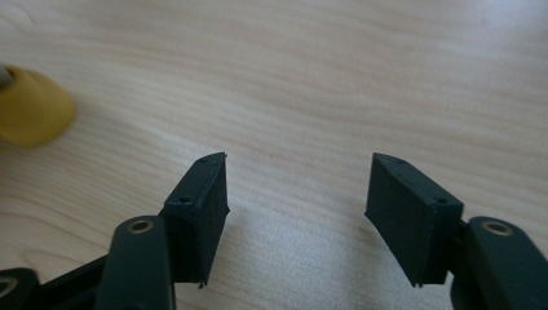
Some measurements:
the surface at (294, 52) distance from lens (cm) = 17.3
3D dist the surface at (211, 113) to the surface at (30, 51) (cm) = 13.5
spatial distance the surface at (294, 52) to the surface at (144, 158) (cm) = 10.6
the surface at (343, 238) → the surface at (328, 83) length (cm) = 8.7
